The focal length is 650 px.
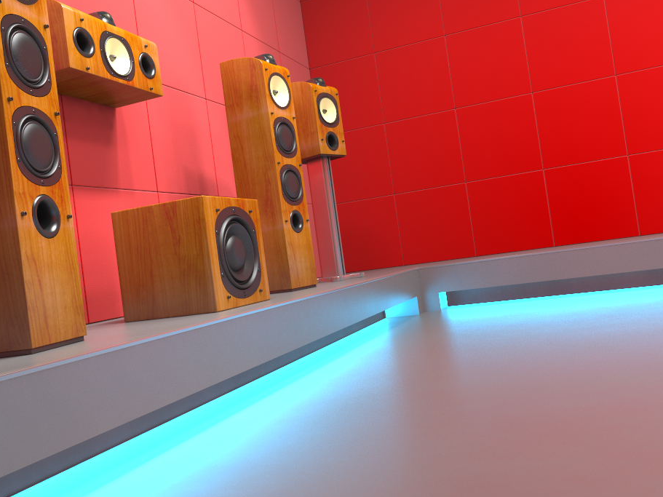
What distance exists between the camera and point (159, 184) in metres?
2.80

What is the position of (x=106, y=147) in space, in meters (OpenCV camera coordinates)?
(-0.88, -0.39, 2.52)

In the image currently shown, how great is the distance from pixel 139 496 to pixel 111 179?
1.64 m

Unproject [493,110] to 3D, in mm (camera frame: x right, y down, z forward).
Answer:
(1061, -908, 4208)

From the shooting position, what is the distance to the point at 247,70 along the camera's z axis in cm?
277

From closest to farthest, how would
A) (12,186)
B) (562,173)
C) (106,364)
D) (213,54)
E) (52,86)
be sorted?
(106,364) < (12,186) < (52,86) < (213,54) < (562,173)

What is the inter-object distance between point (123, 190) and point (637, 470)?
2149mm

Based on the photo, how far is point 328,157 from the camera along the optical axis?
3330mm

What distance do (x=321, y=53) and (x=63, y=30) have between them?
109 inches

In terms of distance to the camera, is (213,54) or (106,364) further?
(213,54)

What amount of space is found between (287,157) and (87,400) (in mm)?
1767

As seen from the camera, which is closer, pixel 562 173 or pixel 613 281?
pixel 613 281

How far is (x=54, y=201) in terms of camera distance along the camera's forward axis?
4.95 feet

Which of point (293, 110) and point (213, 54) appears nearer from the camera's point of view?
point (293, 110)

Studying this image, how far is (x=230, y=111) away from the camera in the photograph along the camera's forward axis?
2.84 metres

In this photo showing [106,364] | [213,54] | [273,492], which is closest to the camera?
[273,492]

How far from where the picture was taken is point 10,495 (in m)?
1.25

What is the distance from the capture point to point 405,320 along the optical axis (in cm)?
332

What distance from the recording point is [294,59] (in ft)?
14.5

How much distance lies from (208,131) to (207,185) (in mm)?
288

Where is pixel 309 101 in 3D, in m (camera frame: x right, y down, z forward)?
(-0.11, -0.74, 3.25)

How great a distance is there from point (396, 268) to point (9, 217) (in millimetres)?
2994

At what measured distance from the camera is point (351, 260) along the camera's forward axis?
4599mm
